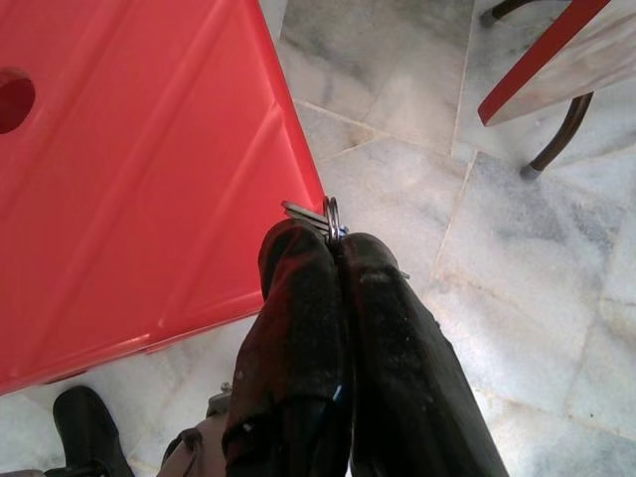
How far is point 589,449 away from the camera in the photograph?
0.632 m

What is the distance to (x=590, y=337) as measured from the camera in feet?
2.127

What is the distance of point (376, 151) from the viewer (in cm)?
66.0

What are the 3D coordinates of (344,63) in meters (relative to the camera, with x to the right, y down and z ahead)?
(0.046, -0.285, 0.669)

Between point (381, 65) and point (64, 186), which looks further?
point (381, 65)

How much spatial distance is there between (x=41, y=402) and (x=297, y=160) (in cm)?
64.2

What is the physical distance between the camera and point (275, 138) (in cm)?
19.9

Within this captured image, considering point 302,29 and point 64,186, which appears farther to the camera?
point 302,29

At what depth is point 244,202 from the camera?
193mm

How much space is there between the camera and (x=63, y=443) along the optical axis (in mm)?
582

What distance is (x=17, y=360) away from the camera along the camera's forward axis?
186 millimetres

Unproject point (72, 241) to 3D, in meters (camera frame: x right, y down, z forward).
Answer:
(-0.117, 0.004, 0.190)

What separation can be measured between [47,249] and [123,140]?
0.063 meters

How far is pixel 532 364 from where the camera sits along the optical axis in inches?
25.18

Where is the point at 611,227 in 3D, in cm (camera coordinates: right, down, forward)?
(49.4, -1.0, 66.6)

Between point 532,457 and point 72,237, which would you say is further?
point 532,457

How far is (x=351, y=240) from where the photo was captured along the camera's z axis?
9.2cm

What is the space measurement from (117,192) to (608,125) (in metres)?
0.784

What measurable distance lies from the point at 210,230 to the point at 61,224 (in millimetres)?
71

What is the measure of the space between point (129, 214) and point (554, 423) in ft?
2.348

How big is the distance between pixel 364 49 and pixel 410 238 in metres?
0.328
